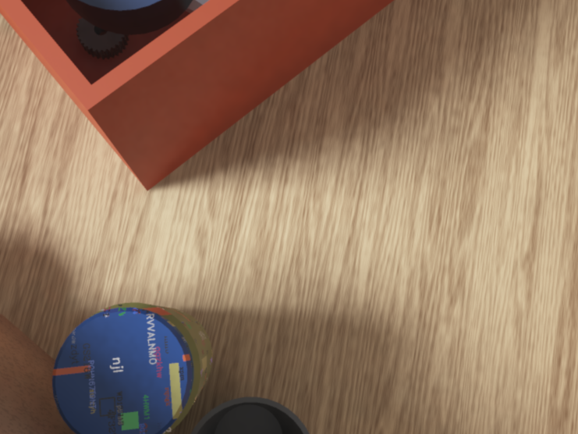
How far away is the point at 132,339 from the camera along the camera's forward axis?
0.901 ft

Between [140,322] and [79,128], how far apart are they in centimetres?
21.6

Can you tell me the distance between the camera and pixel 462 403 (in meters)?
0.42

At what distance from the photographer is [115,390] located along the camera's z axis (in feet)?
0.89

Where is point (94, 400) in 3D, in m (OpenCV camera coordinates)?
(-0.090, 0.085, 0.269)

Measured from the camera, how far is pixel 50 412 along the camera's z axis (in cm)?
31.7

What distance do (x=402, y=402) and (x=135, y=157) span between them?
253 mm

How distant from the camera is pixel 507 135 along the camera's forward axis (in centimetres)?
46.2

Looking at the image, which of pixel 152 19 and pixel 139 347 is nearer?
pixel 139 347

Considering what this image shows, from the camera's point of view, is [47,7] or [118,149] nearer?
[118,149]

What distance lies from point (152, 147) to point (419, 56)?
0.23 meters

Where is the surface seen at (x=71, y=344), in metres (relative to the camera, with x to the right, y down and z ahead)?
(-0.102, 0.060, 0.272)

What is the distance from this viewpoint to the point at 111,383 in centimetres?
27.0

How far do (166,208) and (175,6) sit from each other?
0.15m

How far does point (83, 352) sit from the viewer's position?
0.892ft

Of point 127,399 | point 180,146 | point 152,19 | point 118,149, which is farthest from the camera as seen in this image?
point 180,146

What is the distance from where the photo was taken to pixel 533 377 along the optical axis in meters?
0.43
